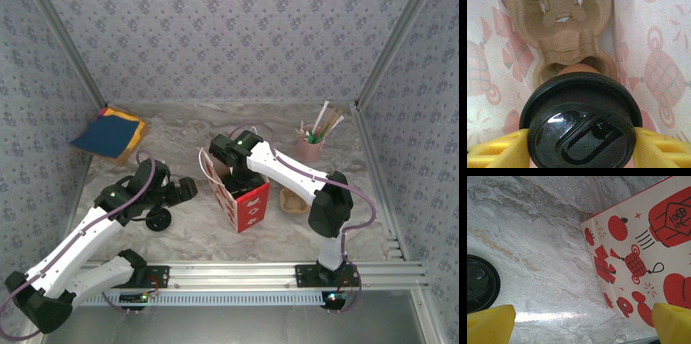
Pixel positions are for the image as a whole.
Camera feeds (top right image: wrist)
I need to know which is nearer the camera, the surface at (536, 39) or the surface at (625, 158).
the surface at (625, 158)

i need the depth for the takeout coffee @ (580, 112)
7.4 cm

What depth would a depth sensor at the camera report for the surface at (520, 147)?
7.6 cm

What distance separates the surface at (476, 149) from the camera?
6.6 cm

